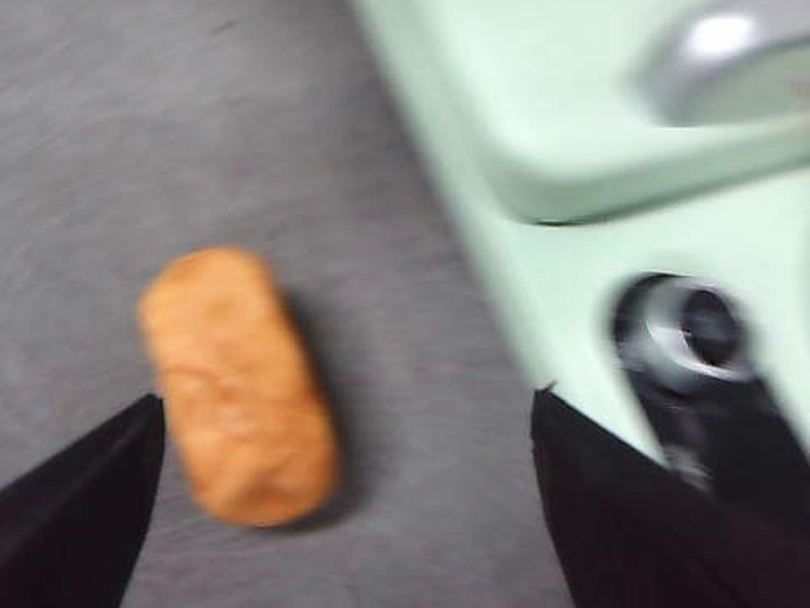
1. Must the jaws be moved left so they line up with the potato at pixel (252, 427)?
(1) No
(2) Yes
2
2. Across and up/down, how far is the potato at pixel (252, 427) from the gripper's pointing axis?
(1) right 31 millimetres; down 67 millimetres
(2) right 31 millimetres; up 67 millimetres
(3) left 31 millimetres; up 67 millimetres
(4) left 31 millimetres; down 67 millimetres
4
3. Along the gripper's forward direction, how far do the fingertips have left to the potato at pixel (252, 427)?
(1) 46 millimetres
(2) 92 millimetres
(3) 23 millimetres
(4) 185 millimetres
2
